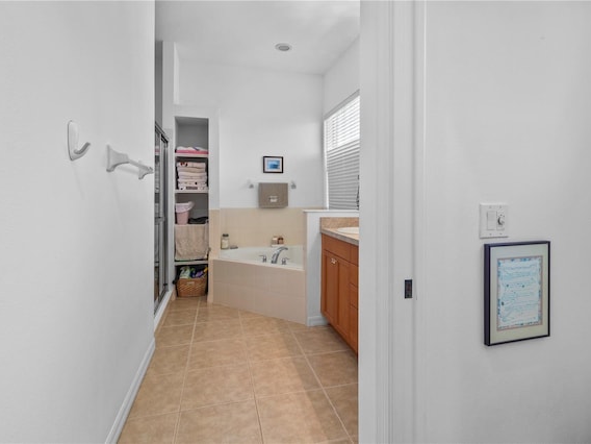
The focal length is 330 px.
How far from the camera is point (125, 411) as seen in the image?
1.62m

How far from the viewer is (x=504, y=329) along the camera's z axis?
106 cm

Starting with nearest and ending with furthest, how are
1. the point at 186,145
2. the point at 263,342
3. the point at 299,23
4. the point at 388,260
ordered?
the point at 388,260 → the point at 263,342 → the point at 299,23 → the point at 186,145

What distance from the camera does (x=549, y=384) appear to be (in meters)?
1.12

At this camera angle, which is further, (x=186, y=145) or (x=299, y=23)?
(x=186, y=145)

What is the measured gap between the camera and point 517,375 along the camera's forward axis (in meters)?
1.09

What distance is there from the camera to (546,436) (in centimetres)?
112

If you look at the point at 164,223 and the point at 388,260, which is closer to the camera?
the point at 388,260

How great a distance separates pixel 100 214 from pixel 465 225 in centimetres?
131

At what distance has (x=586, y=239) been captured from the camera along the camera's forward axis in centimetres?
113

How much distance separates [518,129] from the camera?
1060mm

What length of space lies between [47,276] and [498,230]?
130 centimetres

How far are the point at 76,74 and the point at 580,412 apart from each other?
6.61 ft

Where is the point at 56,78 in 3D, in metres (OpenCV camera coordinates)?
(-0.66, -0.39, 0.92)

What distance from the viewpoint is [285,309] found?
301cm

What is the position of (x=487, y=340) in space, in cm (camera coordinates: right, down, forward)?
(60, 37, 104)

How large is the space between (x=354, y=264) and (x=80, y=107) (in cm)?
166

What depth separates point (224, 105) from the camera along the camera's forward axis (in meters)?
4.09

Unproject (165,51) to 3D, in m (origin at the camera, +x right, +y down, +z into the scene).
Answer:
(-1.37, -1.80, 3.54)

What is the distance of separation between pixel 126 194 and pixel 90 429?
1012 millimetres

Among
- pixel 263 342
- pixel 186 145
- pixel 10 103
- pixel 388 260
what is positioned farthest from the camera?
pixel 186 145

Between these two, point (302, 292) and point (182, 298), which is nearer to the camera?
point (302, 292)

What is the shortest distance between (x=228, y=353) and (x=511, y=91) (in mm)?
2192
